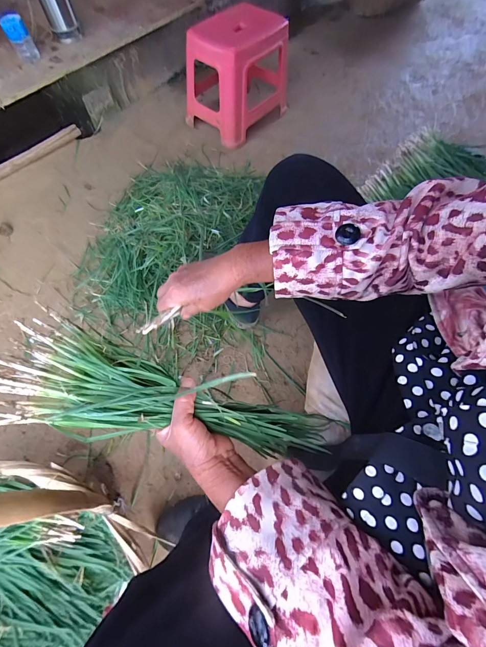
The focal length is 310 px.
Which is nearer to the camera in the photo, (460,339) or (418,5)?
(460,339)

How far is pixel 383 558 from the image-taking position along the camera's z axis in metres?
0.298

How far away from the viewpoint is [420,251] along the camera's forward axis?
327 mm

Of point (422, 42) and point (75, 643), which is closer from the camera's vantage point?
point (75, 643)

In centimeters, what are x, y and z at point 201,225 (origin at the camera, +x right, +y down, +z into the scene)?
(-11.9, -28.1, 83.3)

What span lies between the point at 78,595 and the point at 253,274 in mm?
626

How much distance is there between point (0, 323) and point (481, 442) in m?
1.012

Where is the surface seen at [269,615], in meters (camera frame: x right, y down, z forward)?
(0.019, 0.224, 0.264)

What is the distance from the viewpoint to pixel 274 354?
32.45 inches

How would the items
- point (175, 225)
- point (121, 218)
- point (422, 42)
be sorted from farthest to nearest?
1. point (422, 42)
2. point (121, 218)
3. point (175, 225)

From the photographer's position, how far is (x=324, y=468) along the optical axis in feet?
1.465

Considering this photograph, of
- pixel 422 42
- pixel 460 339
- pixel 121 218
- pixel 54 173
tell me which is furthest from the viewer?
pixel 422 42

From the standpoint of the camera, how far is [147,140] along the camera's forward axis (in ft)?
3.836

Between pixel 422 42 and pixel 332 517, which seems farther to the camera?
pixel 422 42

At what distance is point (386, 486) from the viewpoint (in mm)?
320

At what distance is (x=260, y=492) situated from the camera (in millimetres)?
336

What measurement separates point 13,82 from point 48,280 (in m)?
0.645

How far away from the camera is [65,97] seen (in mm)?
1417

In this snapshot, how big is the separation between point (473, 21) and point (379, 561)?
2574 millimetres

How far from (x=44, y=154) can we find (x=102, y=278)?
62.2 centimetres

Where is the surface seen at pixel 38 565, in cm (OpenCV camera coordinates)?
(-35.7, 41.2, 56.3)

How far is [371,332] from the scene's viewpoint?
0.469m

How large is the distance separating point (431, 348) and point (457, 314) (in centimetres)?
6.0
